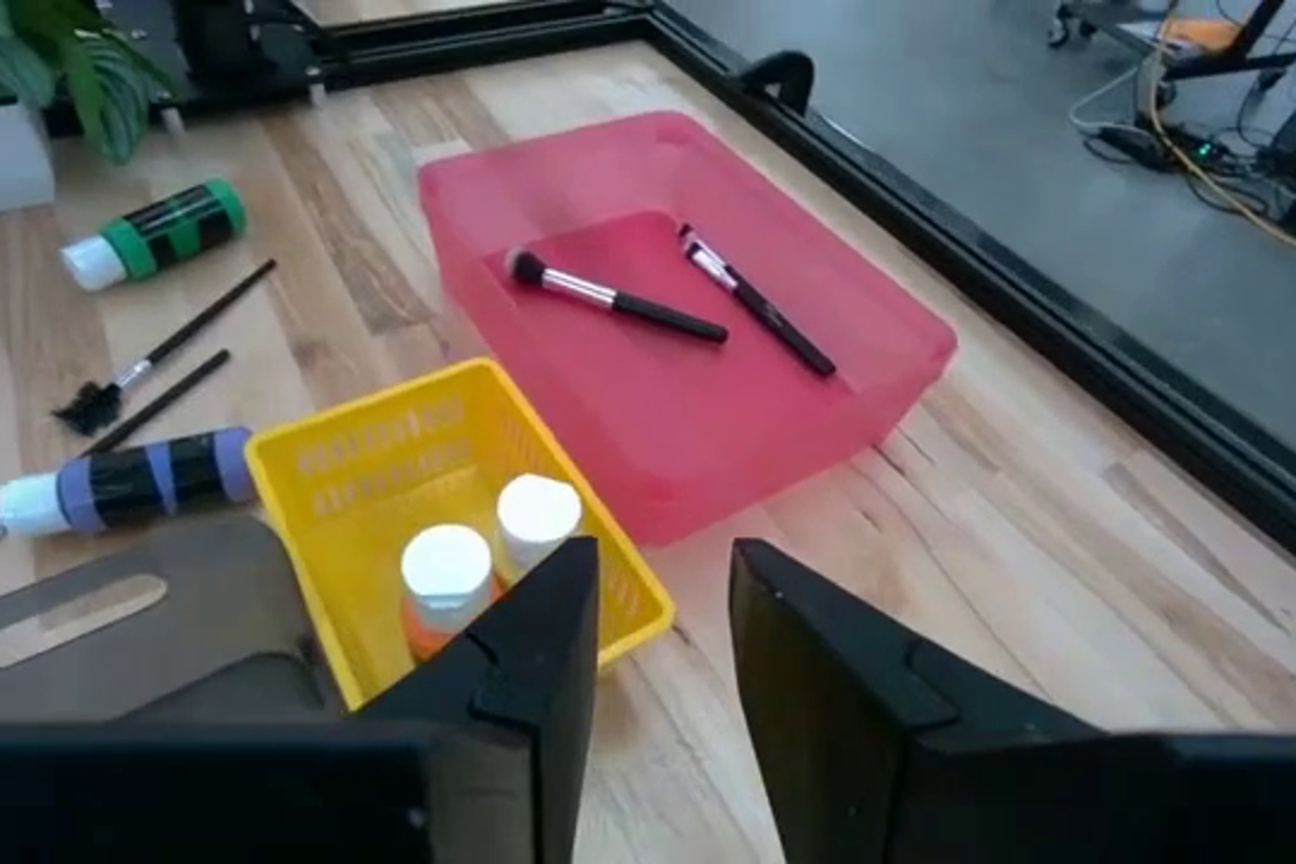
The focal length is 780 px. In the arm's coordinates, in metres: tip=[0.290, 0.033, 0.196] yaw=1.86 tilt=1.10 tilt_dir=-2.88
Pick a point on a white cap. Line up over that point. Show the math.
White cap: at (445, 560)
Spot straight below the gripper: below the picture
Gap right in the picture: about -0.050 m
Gap up in the picture: about 0.071 m
Picture right, in the arm's axes = (cos(yaw), sin(yaw)) = (cos(1.86), sin(1.86)) = (-0.285, 0.958)
Picture up, in the arm's axes = (-sin(yaw), cos(yaw)) = (-0.958, -0.285)
Move = gap right * picture right + gap up * picture up = -0.050 * (-0.285, 0.958) + 0.071 * (-0.958, -0.285) = (-0.054, -0.068) m
Goal = tip + move = (0.290, 0.033) + (-0.054, -0.068) = (0.236, -0.035) m
Distance to move = sqrt((-0.054)^2 + (-0.068)^2) = 0.087 m
Lined up before moving (within 0.02 m)? 0.087 >= 0.02, so no
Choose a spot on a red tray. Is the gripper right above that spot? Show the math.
Red tray: at (692, 421)
Spot straight below the gripper: below the picture
Gap right in the picture: about 0.053 m
Gap up in the picture: about 0.228 m
Picture right, in the arm's axes = (cos(yaw), sin(yaw)) = (cos(1.86), sin(1.86)) = (-0.285, 0.958)
Picture up, in the arm's axes = (-sin(yaw), cos(yaw)) = (-0.958, -0.285)
Move = gap right * picture right + gap up * picture up = 0.053 * (-0.285, 0.958) + 0.228 * (-0.958, -0.285) = (-0.234, -0.014) m
Goal = tip + move = (0.290, 0.033) + (-0.234, -0.014) = (0.056, 0.019) m
Distance to move = sqrt((-0.234)^2 + (-0.014)^2) = 0.234 m
Lined up (within 0.02 m)? 0.234 >= 0.02, so no
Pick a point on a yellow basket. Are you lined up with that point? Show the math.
Yellow basket: at (397, 464)
Spot straight below the gripper: below the picture
Gap right in the picture: about -0.091 m
Gap up in the picture: about 0.173 m
Picture right, in the arm's axes = (cos(yaw), sin(yaw)) = (cos(1.86), sin(1.86)) = (-0.285, 0.958)
Picture up, in the arm's axes = (-sin(yaw), cos(yaw)) = (-0.958, -0.285)
Move = gap right * picture right + gap up * picture up = -0.091 * (-0.285, 0.958) + 0.173 * (-0.958, -0.285) = (-0.140, -0.136) m
Goal = tip + move = (0.290, 0.033) + (-0.140, -0.136) = (0.150, -0.103) m
Distance to move = sqrt((-0.140)^2 + (-0.136)^2) = 0.195 m
Lined up (within 0.02 m)? 0.195 >= 0.02, so no
